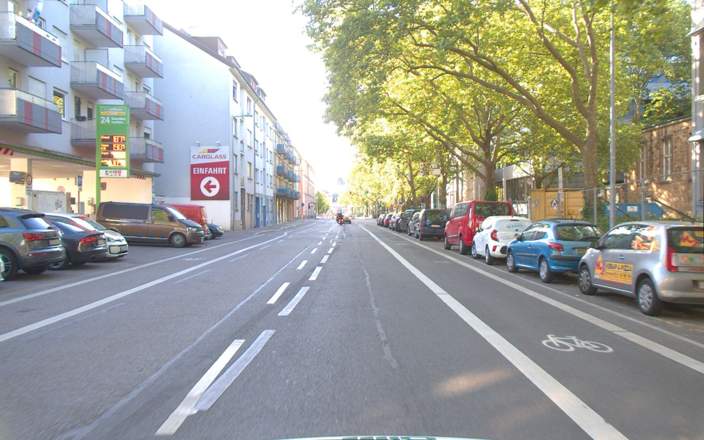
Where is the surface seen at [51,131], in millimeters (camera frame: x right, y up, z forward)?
(-14652, 3857, 28364)

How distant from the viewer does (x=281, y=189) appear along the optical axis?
242 ft

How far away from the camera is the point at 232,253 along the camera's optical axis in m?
20.9

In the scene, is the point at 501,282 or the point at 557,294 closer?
the point at 557,294

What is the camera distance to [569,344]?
6915mm

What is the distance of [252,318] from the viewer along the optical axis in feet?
27.5

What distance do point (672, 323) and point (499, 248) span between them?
984 centimetres

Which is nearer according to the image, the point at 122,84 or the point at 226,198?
the point at 122,84

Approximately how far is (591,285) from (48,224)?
12538mm

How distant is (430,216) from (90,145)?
1929cm

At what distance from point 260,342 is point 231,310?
2.33 meters

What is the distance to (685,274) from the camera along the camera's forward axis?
359 inches

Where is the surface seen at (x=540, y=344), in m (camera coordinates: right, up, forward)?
(2.14, -1.43, 6.96)

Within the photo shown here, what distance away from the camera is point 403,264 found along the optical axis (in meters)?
16.3

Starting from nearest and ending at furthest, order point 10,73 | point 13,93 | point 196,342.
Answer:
point 196,342 → point 13,93 → point 10,73

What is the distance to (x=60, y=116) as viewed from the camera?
26.1 meters

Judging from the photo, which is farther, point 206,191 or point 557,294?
point 206,191

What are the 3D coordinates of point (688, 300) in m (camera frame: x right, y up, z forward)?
(5.18, -1.26, 9.28)

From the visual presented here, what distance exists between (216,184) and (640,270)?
39676 mm

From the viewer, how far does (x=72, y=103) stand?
30.5 meters

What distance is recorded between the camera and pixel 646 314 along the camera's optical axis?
9041mm

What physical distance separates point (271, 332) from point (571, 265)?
8.57 meters

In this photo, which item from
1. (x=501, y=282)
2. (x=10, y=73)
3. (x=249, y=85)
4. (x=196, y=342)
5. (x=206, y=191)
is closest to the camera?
(x=196, y=342)
